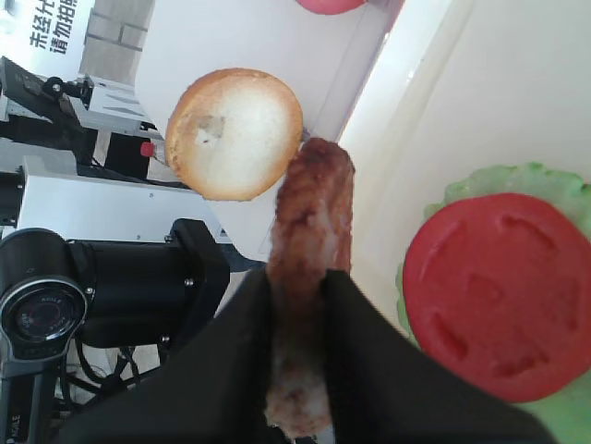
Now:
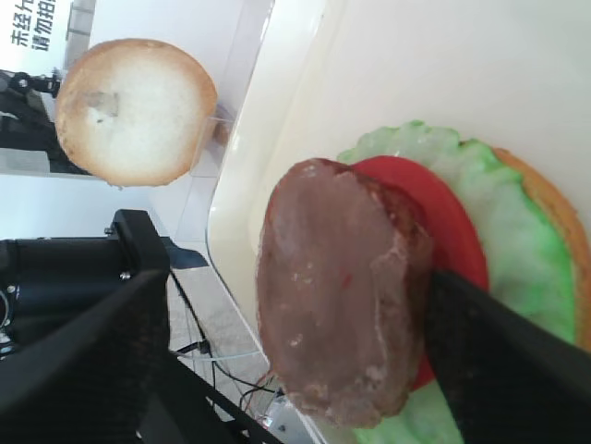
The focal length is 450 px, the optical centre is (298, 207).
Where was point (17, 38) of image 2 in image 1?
[35, 40]
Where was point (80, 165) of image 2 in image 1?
[184, 180]
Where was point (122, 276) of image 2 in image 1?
[186, 282]
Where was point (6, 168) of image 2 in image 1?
[43, 171]
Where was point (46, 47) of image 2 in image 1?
[64, 50]
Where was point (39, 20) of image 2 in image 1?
[58, 24]
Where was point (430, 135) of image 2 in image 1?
[552, 177]
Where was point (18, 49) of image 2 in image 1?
[37, 51]
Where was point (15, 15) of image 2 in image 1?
[35, 17]
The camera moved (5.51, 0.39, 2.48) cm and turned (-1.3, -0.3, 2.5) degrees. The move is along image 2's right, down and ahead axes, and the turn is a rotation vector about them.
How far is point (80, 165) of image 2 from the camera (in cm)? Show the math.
In image 1: (184, 180)
Lens distortion: small
With the camera's turn undone = (184, 180) rotated by (1.3, 0.3, -2.5) degrees = (185, 175)
Shift in x = 185 − 80 = 105 px
Pixels from centre = 185 − 298 = -113 px
Depth = (focal length × move right − pixels from centre × move ahead) ÷ shift = (450 × 5.51 − (-113) × 2.48) ÷ 105 = (2479.5 − (-280.24)) ÷ 105 = 2759.74 ÷ 105 = 26.3 cm
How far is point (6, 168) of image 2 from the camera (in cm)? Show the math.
In image 1: (43, 171)
Lens distortion: small
With the camera's turn undone = (43, 171) rotated by (1.3, 0.3, -2.5) degrees = (44, 172)
Shift in x = 44 − 6 = 38 px
Pixels from centre = 44 − 298 = -254 px
Depth = (focal length × move right − pixels from centre × move ahead) ÷ shift = (450 × 5.51 − (-254) × 2.48) ÷ 38 = (2479.5 − (-629.92)) ÷ 38 = 3109.42 ÷ 38 = 81.8 cm
